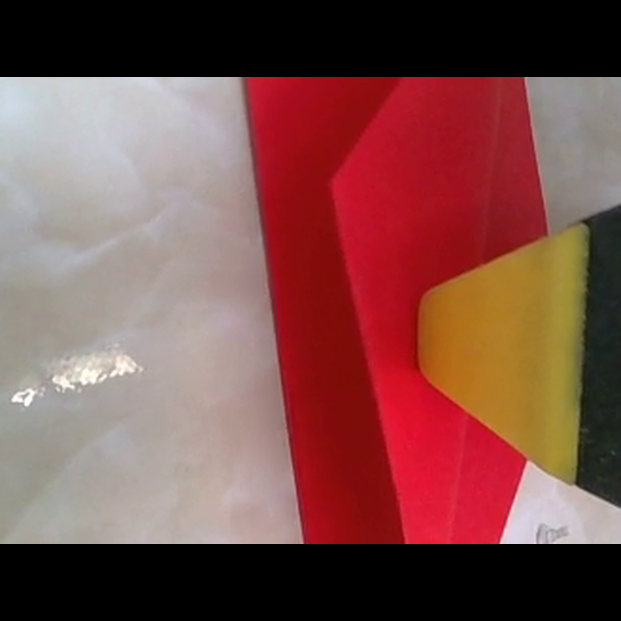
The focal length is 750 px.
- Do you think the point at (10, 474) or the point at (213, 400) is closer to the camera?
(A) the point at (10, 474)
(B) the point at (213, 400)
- A
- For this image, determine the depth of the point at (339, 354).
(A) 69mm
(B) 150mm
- B
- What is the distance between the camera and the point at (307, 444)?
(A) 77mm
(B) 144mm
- B
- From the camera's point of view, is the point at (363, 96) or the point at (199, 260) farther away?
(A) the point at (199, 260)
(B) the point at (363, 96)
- B
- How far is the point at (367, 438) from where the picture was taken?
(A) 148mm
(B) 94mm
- A
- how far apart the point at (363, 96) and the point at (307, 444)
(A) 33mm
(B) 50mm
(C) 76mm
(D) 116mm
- C
